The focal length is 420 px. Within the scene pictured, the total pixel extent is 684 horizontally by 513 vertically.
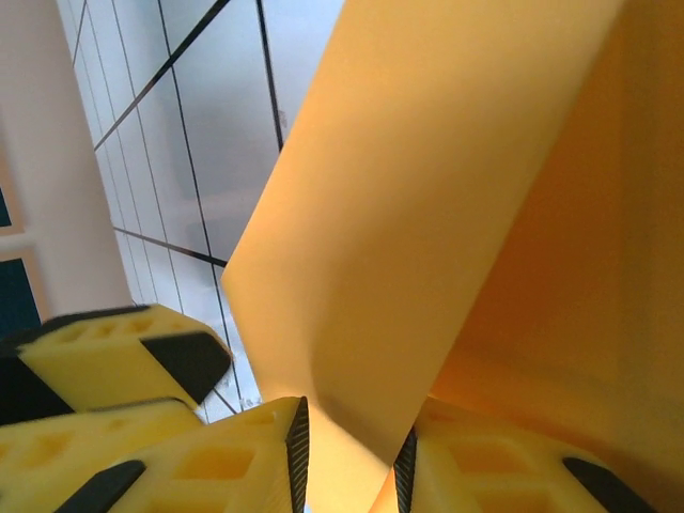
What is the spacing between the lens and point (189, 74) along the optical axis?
18.6 centimetres

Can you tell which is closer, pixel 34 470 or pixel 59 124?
pixel 34 470

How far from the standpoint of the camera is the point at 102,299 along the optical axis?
590 mm

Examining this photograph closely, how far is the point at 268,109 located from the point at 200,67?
0.204 feet

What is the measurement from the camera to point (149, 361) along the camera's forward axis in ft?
0.424

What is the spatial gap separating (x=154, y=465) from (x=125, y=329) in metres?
0.084

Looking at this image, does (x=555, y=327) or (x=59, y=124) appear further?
(x=59, y=124)

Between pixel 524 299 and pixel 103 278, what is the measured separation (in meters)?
0.629

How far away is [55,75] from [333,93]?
60.8 cm

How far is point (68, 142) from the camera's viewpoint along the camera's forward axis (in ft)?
1.793

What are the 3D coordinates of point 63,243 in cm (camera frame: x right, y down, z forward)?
(-37.1, -2.4, 55.9)

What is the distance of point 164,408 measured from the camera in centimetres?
9.6

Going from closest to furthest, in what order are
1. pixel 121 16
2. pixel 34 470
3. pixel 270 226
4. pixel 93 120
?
1. pixel 34 470
2. pixel 270 226
3. pixel 121 16
4. pixel 93 120

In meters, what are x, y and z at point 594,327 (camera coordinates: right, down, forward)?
(0.040, 0.010, 0.066)

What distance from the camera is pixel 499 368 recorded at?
83 millimetres

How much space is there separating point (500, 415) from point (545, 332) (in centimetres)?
2.3

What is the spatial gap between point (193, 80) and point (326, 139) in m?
0.125

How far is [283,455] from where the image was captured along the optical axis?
0.067 meters

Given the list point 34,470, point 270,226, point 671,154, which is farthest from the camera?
point 270,226

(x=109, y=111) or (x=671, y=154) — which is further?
(x=109, y=111)

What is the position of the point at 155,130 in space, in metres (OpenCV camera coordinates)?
(-0.115, -0.080, 0.259)

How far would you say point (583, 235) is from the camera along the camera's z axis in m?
0.064

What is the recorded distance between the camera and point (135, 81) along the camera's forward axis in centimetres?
27.4
